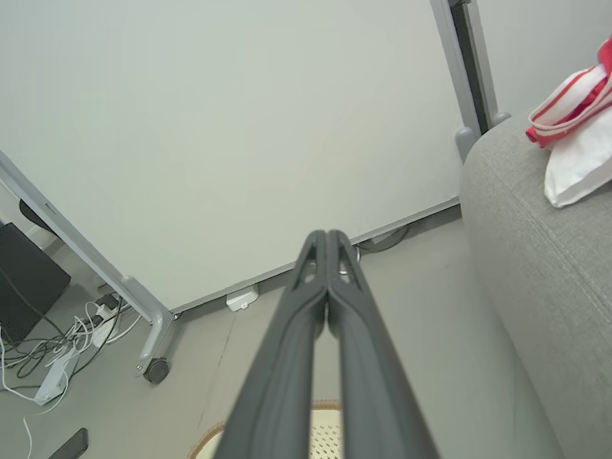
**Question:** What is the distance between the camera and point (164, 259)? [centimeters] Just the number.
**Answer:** 92.1

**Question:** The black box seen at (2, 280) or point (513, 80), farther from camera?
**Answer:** black box seen at (2, 280)

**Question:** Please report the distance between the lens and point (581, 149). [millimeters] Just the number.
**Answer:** 245

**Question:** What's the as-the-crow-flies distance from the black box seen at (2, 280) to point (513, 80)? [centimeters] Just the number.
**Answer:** 221.1

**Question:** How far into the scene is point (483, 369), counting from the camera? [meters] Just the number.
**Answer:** 0.529

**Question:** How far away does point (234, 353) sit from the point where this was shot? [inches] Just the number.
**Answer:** 33.9

